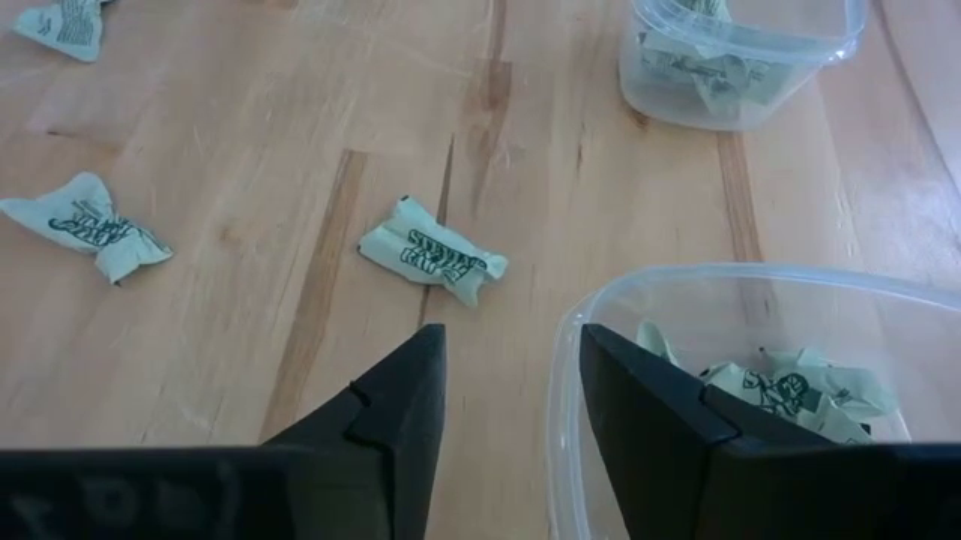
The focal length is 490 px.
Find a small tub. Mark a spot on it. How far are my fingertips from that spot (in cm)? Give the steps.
Where the fingertips would meet: pixel (524, 351), depth: about 10.9 cm
Small tub: pixel (718, 57), depth: about 19.2 cm
Ahead = object depth - fingertip depth = 19.2 - 10.9 = 8.3 cm
Right of the fingertips: about 8.5 cm
Down from the fingertips: about -10.1 cm
Straight-line distance = sqrt(ahead^2 + right^2 + down^2) = sqrt(8.3^2 + 8.5^2 + (-10.1)^2) = 15.6 cm
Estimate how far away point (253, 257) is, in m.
0.182
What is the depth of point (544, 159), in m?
0.210
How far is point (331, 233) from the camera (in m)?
0.188
